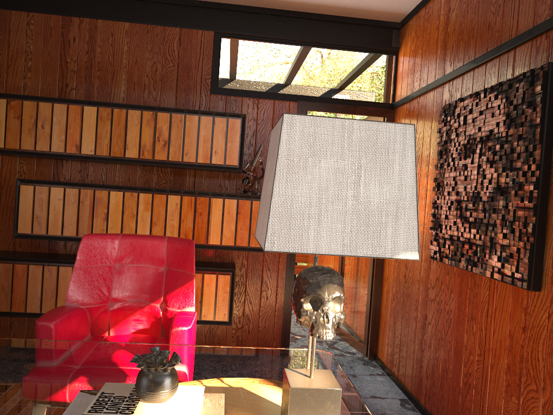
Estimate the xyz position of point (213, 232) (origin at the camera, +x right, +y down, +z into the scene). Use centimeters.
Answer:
(-43, 17, 322)

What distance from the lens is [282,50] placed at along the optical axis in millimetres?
3577

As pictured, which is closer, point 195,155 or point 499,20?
point 499,20

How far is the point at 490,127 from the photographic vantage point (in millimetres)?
2162

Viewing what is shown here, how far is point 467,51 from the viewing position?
2562 mm

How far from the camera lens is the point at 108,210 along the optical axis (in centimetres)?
318

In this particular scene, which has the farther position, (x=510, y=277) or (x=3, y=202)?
(x=3, y=202)

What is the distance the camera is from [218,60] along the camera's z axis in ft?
11.5

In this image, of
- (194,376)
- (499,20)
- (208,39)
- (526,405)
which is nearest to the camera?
(194,376)

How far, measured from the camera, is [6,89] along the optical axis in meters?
3.36

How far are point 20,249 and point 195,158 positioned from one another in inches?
56.6

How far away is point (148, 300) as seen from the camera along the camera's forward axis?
2419 millimetres

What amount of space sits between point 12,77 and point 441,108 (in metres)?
2.90

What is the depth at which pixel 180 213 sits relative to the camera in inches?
127

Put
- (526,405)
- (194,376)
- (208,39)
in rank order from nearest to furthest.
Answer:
(194,376) → (526,405) → (208,39)

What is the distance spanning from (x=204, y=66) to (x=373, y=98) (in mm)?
1293

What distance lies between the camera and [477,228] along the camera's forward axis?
2.21 meters

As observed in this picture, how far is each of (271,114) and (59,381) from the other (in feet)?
8.42

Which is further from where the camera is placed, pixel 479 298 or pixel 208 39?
pixel 208 39

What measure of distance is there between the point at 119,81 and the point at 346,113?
1.68 metres

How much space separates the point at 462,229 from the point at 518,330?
1.86 feet

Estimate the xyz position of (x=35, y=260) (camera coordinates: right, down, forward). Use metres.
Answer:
(-1.58, 0.35, 3.14)

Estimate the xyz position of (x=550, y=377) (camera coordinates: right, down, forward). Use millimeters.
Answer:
(1008, 626, 1761)
